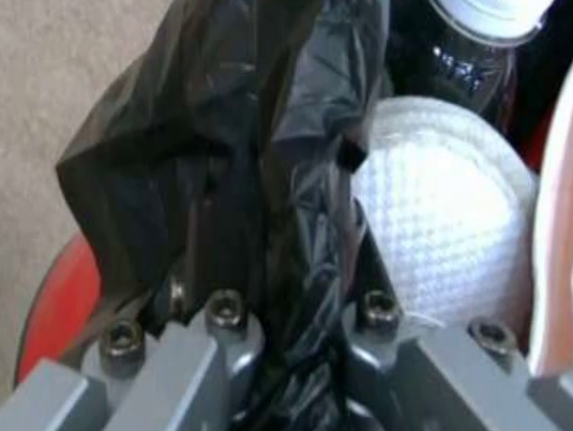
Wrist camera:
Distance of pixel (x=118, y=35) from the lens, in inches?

Somewhere near 24.1in.

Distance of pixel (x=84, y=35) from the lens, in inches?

Somewhere near 22.8in.

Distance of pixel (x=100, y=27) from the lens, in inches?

Somewhere near 23.5in.

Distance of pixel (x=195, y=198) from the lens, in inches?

Somewhere near 4.2in.

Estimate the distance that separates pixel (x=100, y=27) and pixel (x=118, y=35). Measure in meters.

Best guess: 0.024m.

